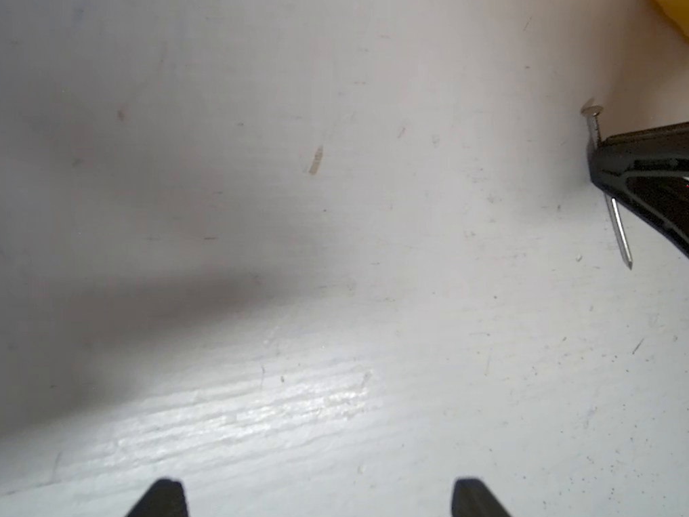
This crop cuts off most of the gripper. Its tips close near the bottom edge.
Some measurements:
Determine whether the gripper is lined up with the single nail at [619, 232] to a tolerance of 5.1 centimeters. No.
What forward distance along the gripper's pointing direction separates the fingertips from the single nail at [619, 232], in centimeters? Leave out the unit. 11.3
